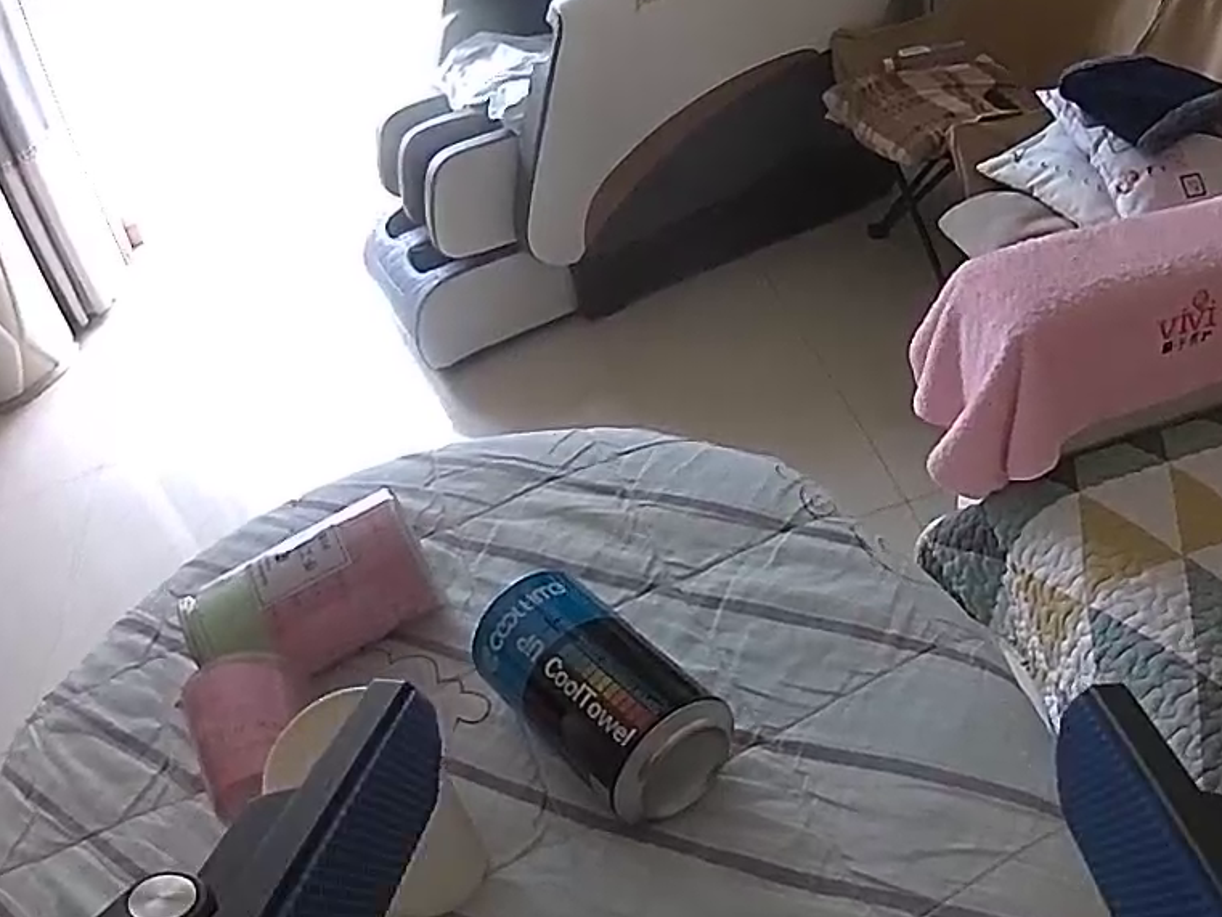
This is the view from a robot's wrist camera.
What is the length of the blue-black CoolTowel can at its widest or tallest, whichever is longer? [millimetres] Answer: 124
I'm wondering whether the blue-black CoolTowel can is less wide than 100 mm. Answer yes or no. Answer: yes
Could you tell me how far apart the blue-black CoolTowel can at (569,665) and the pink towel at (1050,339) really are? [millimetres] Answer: 651
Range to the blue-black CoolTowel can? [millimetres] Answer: 402
